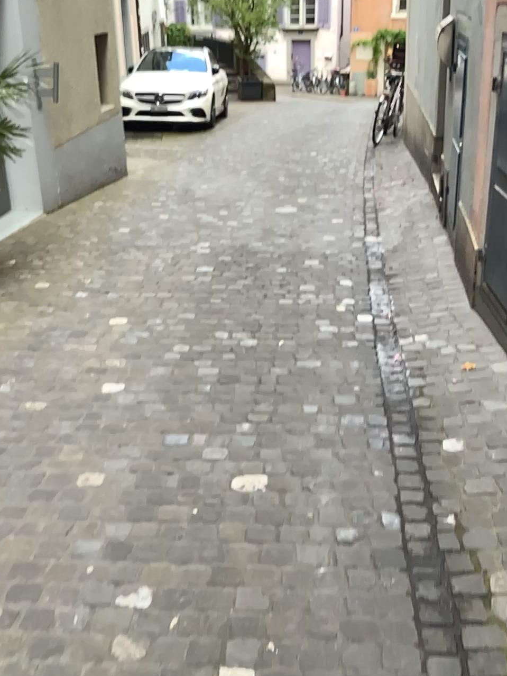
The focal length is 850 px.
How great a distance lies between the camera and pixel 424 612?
2.29 meters

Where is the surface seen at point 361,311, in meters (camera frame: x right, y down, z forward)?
(0.58, -0.14, 4.58)

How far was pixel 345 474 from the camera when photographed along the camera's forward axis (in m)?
2.99

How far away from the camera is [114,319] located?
450cm

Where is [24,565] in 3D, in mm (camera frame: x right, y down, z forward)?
(-667, 660, 2474)

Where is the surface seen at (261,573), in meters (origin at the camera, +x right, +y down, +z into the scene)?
(0.02, 0.67, 2.45)

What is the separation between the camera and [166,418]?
3420 mm

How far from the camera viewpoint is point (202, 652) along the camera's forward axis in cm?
214

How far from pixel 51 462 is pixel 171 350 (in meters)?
1.14

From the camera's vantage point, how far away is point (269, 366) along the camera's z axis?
12.8ft

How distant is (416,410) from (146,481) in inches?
45.6

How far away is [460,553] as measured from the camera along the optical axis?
253 cm

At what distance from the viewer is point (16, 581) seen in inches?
94.7

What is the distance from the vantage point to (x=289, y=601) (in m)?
2.33
